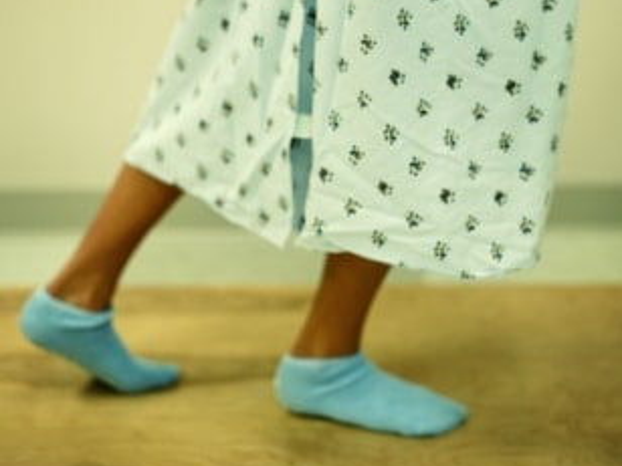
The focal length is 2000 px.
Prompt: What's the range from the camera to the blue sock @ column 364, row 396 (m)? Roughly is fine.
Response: It's 2.47 m away.

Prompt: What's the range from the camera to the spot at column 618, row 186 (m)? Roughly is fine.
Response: It's 2.97 m away.

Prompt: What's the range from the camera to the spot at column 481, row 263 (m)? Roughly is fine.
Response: It's 2.28 m away.

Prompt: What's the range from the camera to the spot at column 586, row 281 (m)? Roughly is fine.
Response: It's 2.90 m away.

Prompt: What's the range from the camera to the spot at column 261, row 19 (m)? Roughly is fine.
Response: It's 2.32 m away.

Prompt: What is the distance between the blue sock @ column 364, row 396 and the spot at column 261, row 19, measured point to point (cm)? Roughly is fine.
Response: Roughly 50 cm.

